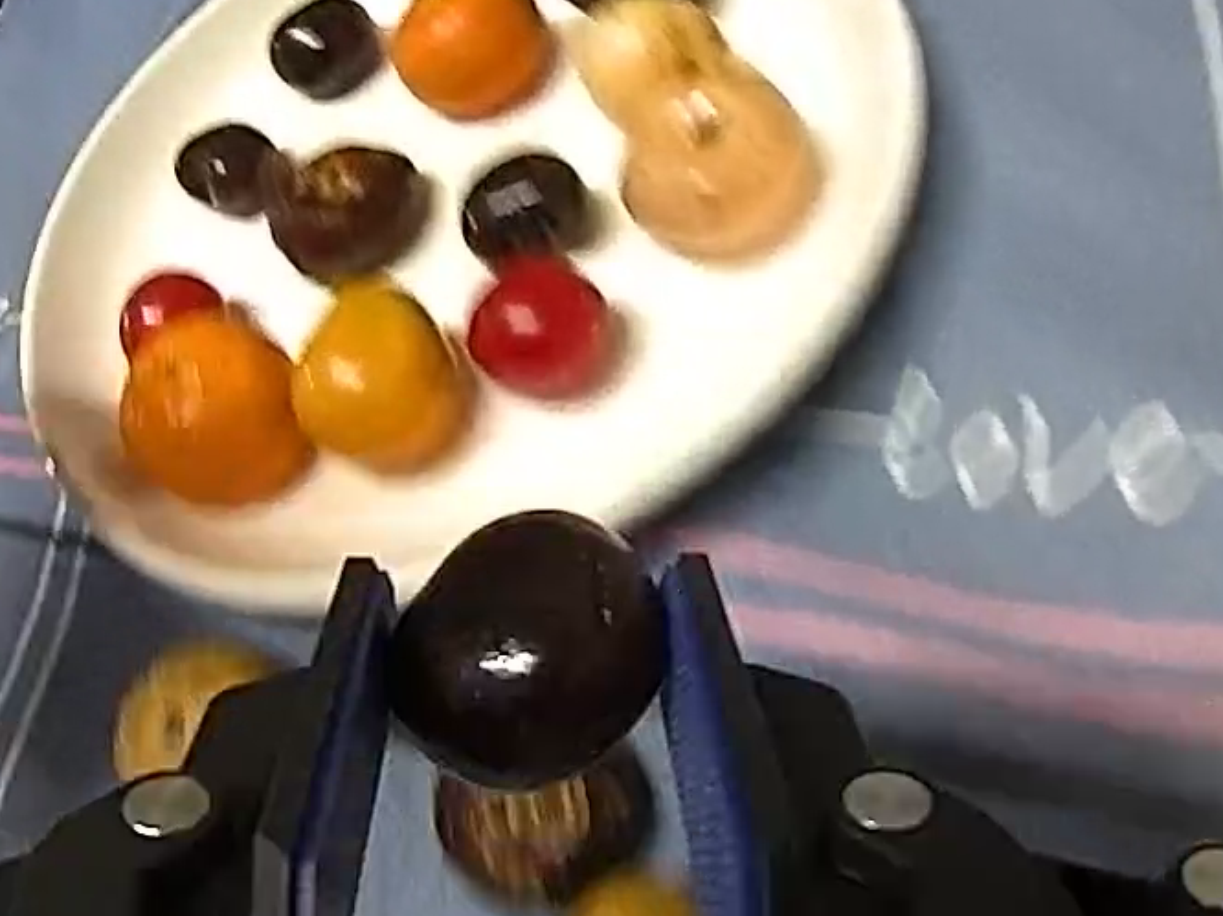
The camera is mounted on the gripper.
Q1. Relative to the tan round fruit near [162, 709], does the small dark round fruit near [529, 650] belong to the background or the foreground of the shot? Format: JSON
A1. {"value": "the foreground"}

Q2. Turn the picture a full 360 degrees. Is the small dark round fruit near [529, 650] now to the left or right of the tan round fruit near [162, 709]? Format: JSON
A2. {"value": "right"}

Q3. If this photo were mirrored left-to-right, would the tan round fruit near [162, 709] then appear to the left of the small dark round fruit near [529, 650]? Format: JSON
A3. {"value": "no"}

